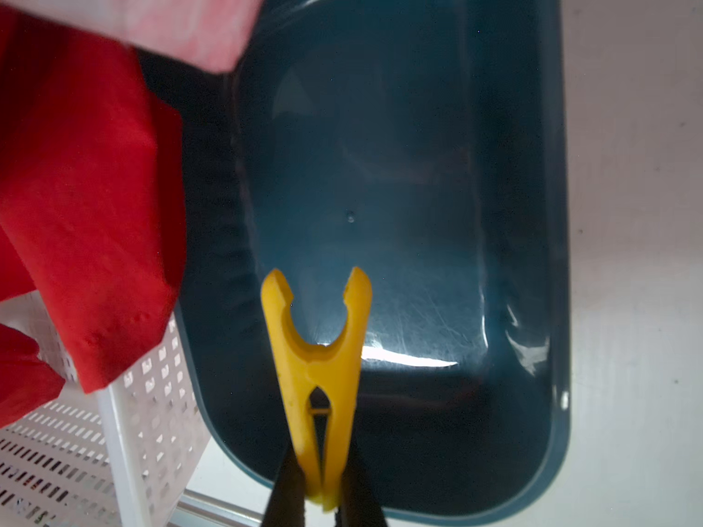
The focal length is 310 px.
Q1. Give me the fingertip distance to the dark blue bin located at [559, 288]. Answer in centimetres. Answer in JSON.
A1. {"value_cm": 8.9}

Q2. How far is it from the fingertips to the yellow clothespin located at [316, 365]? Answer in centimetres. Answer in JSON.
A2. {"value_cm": 3.5}

